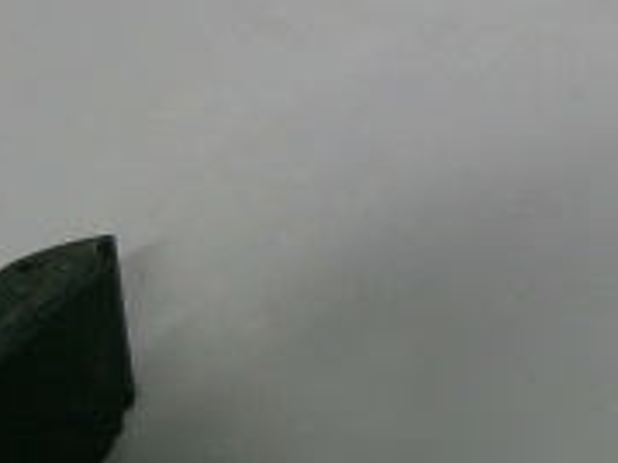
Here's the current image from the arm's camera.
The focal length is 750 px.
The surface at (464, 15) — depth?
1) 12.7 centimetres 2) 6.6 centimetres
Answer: 1) 12.7 centimetres
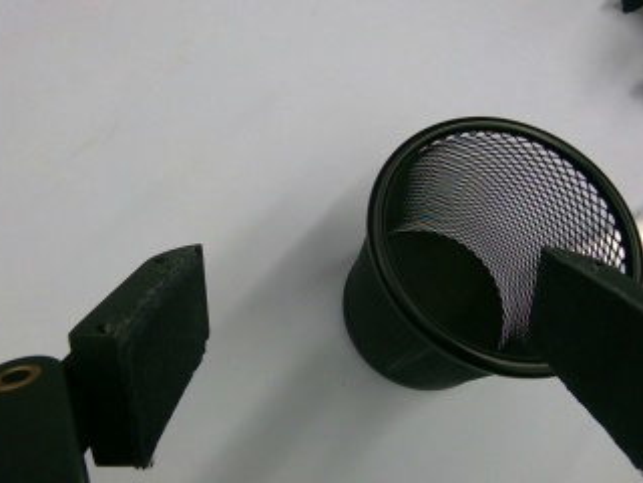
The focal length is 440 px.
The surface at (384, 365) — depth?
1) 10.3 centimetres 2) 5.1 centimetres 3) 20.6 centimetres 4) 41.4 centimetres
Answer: 3) 20.6 centimetres
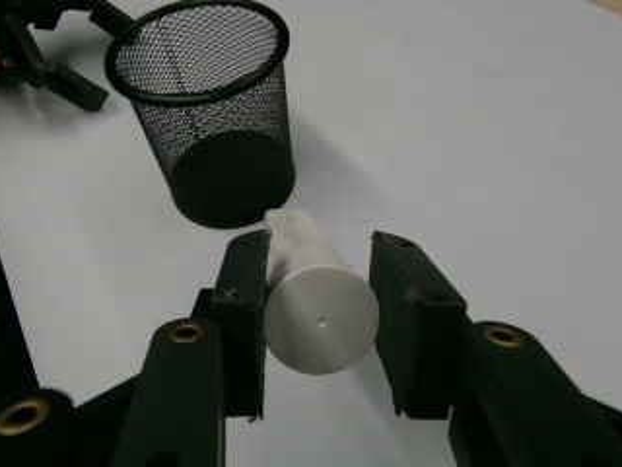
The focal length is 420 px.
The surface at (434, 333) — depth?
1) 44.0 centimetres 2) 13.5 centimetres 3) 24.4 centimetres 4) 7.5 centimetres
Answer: 4) 7.5 centimetres
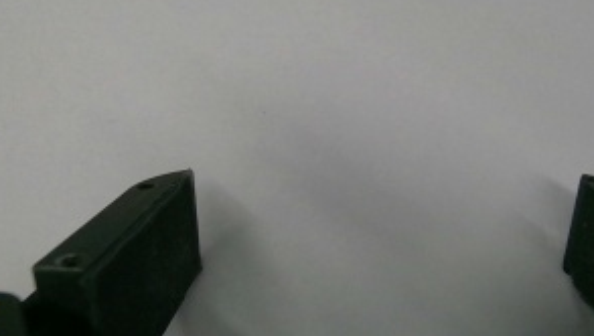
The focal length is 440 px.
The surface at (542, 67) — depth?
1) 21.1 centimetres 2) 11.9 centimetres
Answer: 2) 11.9 centimetres
